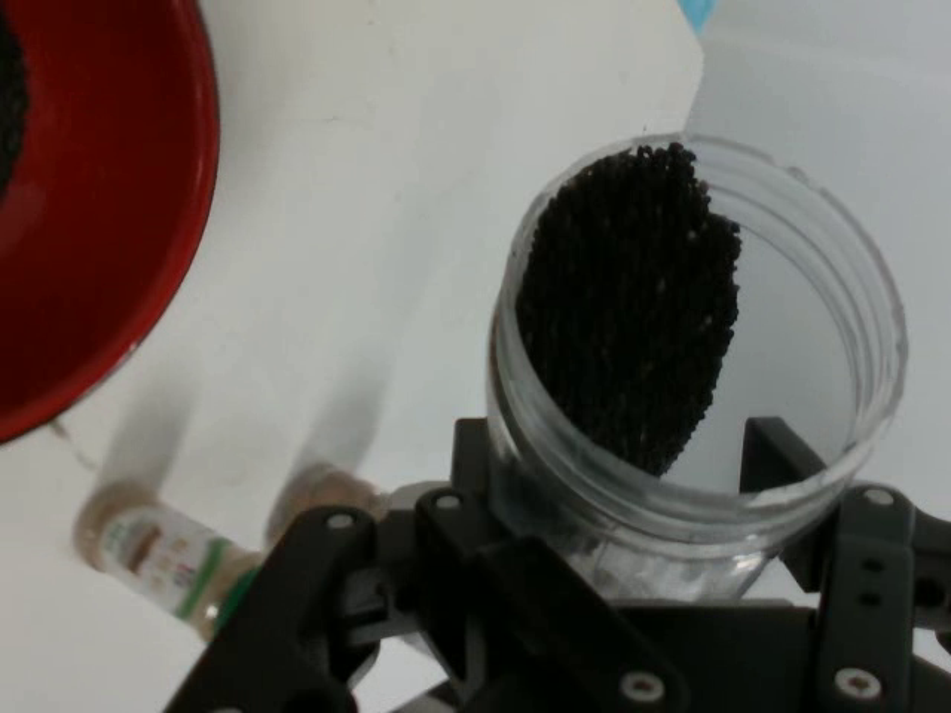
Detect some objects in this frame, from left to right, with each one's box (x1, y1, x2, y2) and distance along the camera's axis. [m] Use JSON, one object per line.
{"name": "red bowl", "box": [0, 0, 218, 443], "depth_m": 0.279}
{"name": "black granules", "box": [0, 7, 28, 198], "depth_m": 0.266}
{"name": "spice bottle", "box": [74, 481, 263, 640], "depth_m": 0.335}
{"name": "spice bottle", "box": [264, 462, 389, 550], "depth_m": 0.474}

